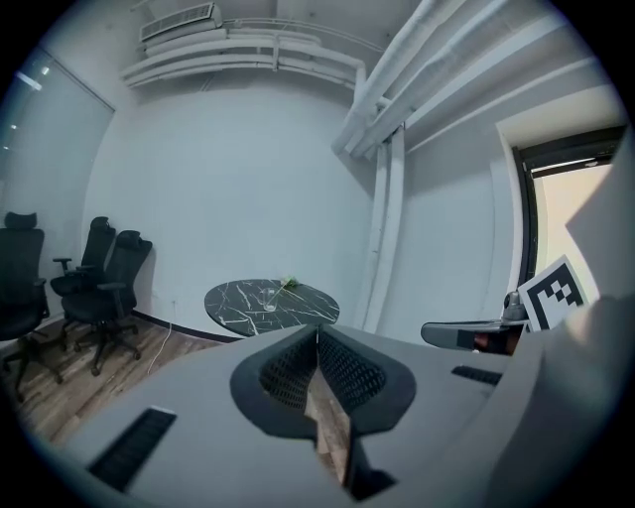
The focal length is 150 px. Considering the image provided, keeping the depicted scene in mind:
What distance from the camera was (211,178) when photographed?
1152 millimetres

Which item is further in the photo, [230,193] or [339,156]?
[339,156]

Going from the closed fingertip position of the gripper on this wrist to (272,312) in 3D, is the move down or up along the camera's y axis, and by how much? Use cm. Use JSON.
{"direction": "down", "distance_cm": 25.4}

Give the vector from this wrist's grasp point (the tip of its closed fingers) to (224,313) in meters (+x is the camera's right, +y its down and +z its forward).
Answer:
(-0.444, 0.230, 0.503)

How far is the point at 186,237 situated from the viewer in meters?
1.15

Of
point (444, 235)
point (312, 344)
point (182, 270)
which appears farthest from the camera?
point (182, 270)

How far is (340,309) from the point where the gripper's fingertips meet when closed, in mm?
1530

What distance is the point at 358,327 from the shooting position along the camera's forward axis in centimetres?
114.6

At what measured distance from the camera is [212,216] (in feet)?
3.90

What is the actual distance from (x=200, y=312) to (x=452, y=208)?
88.14 inches

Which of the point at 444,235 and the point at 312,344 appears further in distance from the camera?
the point at 444,235

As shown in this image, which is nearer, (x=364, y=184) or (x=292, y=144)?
(x=292, y=144)

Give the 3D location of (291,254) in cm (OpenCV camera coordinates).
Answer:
(-24.2, 1.4, 137.1)

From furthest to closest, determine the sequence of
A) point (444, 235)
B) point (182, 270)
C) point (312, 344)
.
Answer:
point (182, 270)
point (444, 235)
point (312, 344)

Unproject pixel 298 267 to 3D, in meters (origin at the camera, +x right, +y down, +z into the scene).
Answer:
(-0.181, 0.136, 1.394)

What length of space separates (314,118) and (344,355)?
1953mm

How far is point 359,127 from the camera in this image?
1005 mm

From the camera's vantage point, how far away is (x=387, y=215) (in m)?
0.98

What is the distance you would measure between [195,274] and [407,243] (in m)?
1.88

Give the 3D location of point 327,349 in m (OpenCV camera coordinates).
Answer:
(0.007, 0.066, 0.092)

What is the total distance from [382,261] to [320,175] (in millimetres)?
999

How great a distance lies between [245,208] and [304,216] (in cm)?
54.1

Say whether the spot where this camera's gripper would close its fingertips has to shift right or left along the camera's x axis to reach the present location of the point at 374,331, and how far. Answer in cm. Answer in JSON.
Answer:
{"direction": "right", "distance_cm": 42.2}

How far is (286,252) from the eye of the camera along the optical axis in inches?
53.56

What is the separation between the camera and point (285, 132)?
1256 millimetres

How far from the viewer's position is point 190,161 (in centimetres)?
108.0

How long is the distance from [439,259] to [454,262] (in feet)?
0.37
